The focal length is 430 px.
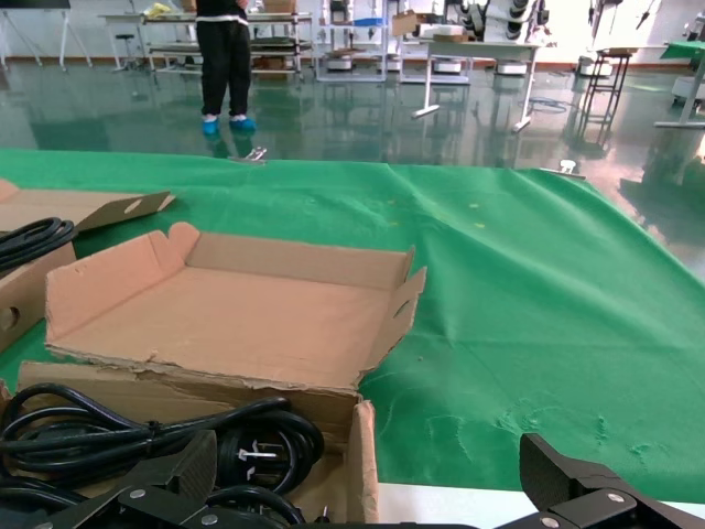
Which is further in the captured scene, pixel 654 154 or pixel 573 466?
pixel 654 154

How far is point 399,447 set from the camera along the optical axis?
28.1 cm

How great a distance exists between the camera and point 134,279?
39.5 centimetres

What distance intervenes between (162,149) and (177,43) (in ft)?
9.732

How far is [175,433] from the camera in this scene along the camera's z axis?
250 mm

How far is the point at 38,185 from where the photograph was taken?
0.658m

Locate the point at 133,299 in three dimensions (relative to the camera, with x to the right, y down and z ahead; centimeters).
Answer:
(-19.9, 2.9, 38.6)

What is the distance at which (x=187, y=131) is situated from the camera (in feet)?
11.624

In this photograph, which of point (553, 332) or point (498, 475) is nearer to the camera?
point (498, 475)

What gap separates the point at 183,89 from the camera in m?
4.707

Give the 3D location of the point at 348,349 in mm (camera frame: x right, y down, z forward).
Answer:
(-5, 62, 323)

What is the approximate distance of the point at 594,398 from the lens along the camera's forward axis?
312 millimetres

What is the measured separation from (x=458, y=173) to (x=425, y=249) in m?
0.241

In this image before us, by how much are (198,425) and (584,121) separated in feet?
13.555

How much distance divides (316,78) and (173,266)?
5030 millimetres

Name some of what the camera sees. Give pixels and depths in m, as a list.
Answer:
- box wall (364,464): 0.217 m

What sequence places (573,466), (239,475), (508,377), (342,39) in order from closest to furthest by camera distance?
(573,466) < (239,475) < (508,377) < (342,39)

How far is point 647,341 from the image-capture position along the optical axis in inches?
14.18
